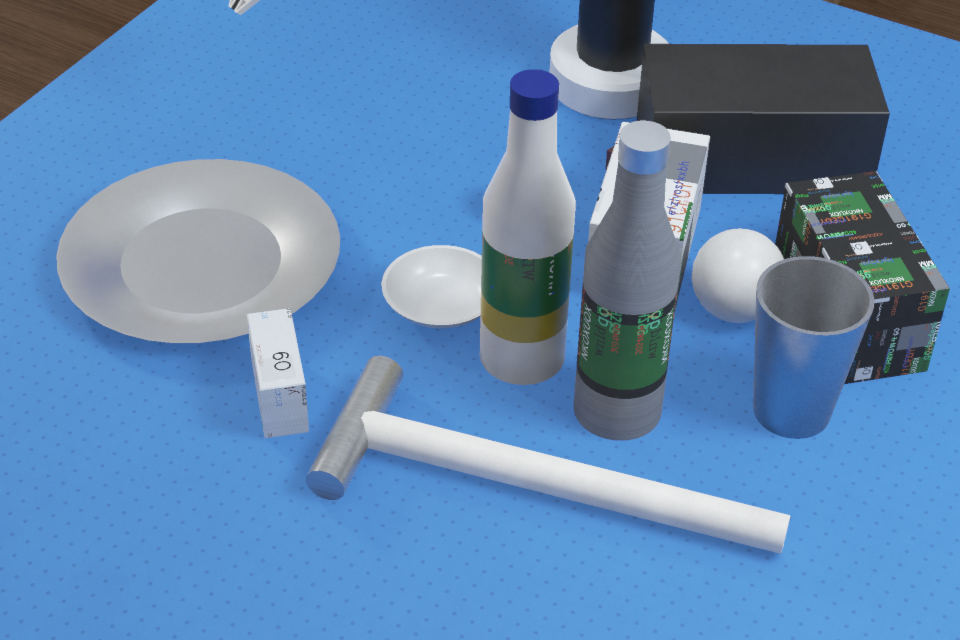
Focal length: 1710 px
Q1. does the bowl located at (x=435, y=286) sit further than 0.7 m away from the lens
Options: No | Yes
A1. Yes

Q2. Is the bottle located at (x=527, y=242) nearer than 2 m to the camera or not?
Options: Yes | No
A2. Yes

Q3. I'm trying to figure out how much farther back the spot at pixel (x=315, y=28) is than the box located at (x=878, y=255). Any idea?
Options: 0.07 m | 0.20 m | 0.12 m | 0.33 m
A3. 0.33 m

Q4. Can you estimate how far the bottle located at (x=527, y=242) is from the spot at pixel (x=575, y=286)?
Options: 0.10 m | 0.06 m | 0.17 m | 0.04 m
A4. 0.17 m

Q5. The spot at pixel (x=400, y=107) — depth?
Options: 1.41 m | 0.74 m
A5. 1.41 m

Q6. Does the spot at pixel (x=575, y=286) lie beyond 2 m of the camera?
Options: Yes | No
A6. No

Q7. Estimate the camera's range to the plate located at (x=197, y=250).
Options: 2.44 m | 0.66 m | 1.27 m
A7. 1.27 m

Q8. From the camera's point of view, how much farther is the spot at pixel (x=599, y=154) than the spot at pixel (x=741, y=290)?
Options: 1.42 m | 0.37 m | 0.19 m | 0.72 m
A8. 0.19 m

